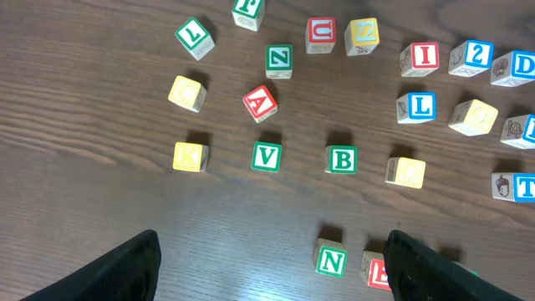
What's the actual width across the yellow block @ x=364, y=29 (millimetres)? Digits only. 30
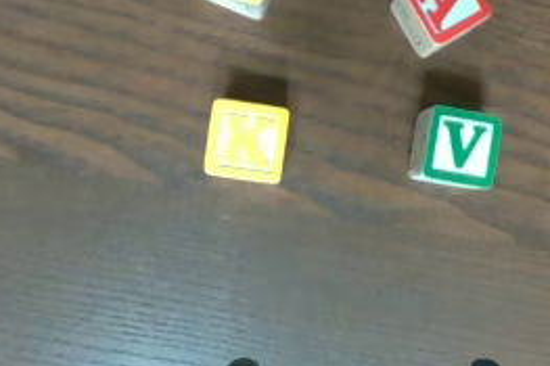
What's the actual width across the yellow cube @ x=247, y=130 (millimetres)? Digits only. 28
